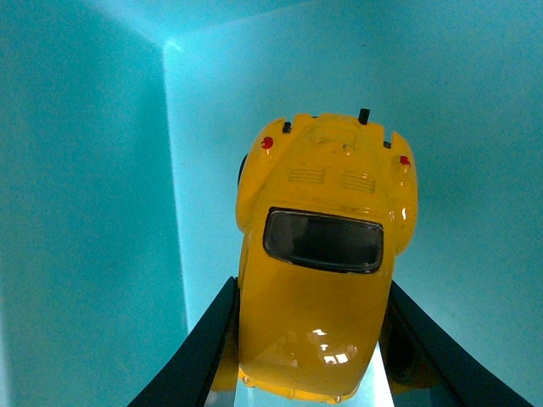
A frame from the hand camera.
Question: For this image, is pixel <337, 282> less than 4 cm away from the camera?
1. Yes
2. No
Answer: 2

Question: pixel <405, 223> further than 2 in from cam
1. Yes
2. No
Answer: 1

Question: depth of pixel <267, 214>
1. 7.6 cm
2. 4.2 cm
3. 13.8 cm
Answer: 1

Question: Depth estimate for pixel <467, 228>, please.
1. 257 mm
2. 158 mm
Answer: 2

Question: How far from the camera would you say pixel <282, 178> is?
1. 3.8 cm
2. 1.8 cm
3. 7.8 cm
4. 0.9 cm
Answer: 3

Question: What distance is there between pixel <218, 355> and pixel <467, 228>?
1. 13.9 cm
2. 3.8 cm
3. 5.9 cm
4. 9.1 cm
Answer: 1

